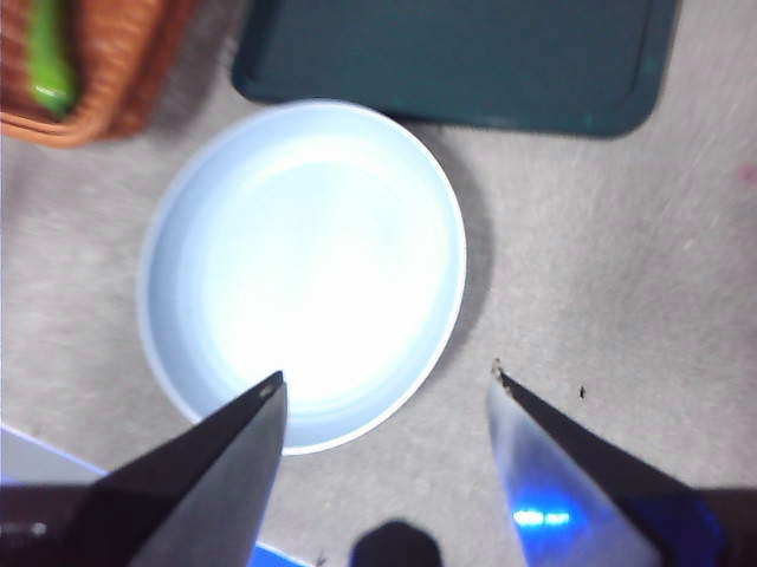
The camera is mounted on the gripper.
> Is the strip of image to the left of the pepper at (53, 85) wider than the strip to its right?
no
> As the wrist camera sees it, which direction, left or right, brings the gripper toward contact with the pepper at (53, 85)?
left
